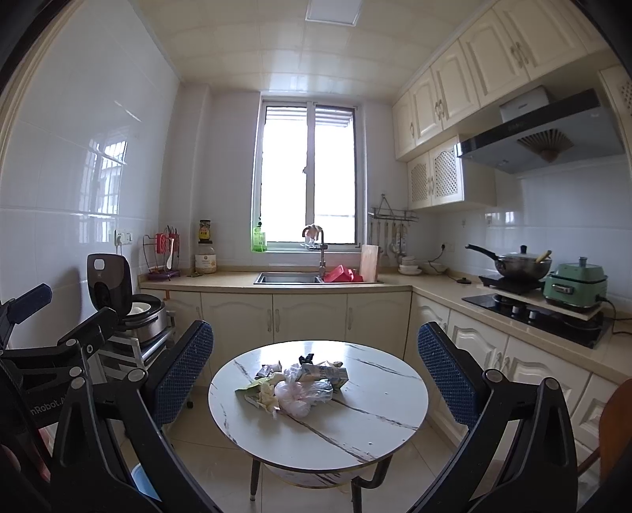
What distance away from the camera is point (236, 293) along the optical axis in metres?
1.29

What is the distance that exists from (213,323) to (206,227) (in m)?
0.74

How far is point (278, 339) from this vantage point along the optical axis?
4.359 feet

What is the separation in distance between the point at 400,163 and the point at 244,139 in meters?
1.32

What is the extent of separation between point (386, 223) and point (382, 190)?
278 mm

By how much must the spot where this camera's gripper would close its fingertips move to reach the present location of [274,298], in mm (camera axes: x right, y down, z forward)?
(-214, 203, 1186)

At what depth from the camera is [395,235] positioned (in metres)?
1.95

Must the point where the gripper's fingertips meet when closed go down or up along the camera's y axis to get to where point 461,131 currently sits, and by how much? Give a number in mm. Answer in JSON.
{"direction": "up", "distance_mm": 784}

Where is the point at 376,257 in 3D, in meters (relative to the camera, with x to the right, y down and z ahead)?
(0.393, 0.022, 1.496)

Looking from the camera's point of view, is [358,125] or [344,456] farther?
[358,125]

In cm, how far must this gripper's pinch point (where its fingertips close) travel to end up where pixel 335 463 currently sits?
36.7

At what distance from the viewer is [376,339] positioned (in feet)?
4.58

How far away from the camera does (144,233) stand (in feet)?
4.19

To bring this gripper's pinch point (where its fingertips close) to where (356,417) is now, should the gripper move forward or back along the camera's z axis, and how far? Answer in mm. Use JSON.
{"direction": "forward", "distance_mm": 302}

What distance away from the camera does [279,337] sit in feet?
4.36

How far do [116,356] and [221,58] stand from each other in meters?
1.93

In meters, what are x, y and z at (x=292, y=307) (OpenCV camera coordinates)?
(-0.119, 0.297, 1.328)

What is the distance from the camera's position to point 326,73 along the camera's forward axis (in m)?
1.51

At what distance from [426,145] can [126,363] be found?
217.7cm

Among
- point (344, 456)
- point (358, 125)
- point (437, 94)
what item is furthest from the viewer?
point (358, 125)

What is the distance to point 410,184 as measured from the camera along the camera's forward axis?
1909 millimetres

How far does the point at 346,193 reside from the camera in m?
2.02

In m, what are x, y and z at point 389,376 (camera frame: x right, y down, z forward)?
(0.209, 0.336, 0.591)

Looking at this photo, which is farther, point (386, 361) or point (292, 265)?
point (292, 265)

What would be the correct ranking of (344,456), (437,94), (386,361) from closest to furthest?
(344,456), (386,361), (437,94)

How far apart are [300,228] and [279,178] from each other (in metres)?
0.45

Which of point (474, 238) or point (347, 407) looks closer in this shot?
point (347, 407)
